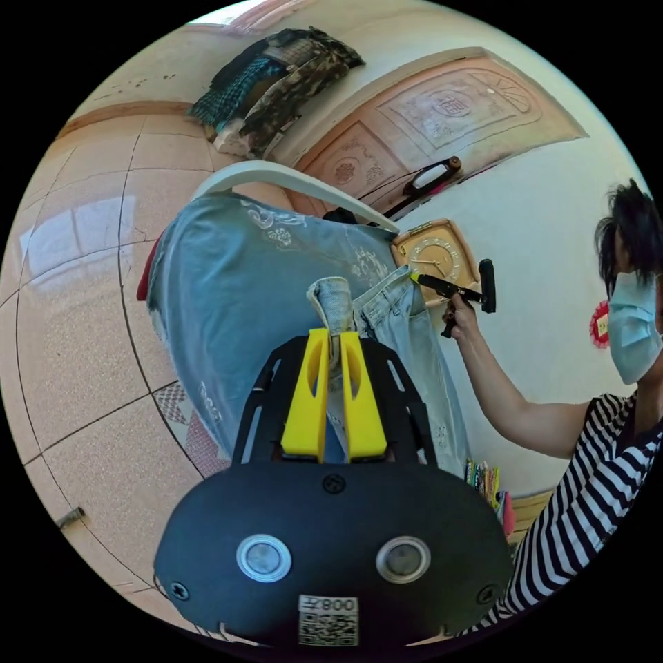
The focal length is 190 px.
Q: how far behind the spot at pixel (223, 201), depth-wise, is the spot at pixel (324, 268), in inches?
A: about 8.4 inches
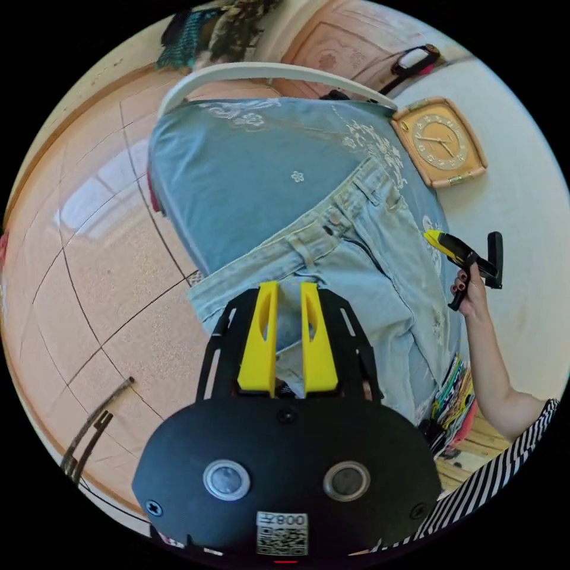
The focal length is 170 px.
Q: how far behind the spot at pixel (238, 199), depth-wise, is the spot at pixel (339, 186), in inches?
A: about 3.2 inches
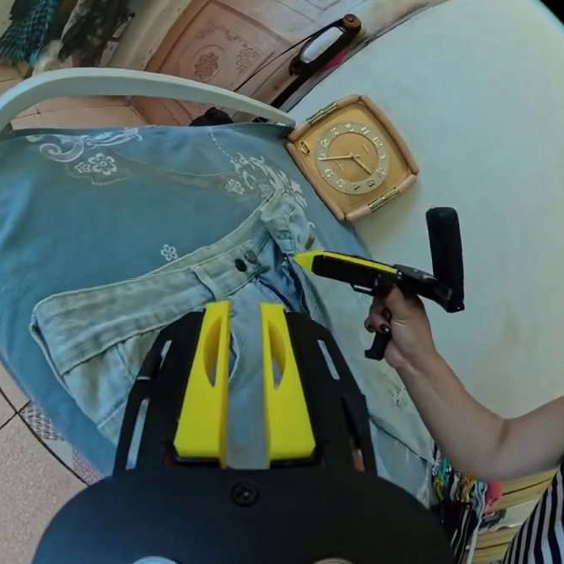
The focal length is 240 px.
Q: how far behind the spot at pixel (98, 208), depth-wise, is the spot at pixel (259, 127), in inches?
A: about 20.3 inches
